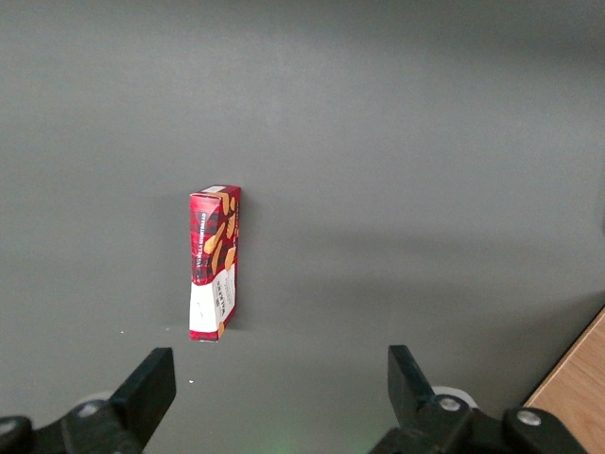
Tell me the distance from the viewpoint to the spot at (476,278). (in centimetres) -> I'd estimate 56.5 centimetres.
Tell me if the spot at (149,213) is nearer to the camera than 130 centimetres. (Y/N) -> Y
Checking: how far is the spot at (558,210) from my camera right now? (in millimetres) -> About 538 millimetres.
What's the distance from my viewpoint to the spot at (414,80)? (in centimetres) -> Depth: 49.1 centimetres.
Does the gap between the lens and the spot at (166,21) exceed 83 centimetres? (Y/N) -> N
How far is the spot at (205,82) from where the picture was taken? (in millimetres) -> 494 millimetres, roughly.
